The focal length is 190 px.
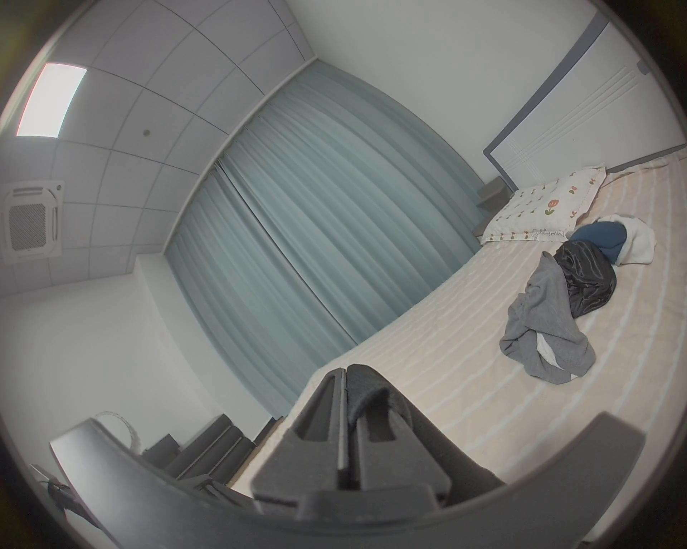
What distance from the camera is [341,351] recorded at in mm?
1574

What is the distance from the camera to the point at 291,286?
5.336ft

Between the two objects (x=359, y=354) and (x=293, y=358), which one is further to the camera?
(x=293, y=358)

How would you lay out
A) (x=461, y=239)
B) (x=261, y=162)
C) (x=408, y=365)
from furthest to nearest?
(x=261, y=162) > (x=461, y=239) > (x=408, y=365)

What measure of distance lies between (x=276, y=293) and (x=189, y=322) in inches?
57.54

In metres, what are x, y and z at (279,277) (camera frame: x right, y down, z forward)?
(-0.578, 0.024, 1.644)

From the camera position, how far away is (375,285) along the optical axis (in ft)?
4.76

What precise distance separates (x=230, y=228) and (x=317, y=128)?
4.323ft

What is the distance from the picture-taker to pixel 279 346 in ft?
5.71

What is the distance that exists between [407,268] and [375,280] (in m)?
0.26

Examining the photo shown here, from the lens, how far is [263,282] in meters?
1.70

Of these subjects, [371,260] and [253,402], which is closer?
[371,260]

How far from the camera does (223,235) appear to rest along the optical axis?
1.77 m

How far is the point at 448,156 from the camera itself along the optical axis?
123.6 centimetres

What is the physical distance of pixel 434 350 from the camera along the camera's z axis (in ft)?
1.90

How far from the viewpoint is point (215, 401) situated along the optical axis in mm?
1572

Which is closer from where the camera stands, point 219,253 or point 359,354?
point 359,354

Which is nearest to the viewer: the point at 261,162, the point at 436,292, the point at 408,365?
the point at 408,365

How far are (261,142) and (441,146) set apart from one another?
1.72 metres

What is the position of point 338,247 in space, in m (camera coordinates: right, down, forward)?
(-0.034, -0.215, 1.488)

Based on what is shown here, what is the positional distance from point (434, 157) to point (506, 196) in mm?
650

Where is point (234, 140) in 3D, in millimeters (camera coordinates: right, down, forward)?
(-1237, -1538, 1643)

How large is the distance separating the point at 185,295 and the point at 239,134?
2155 millimetres
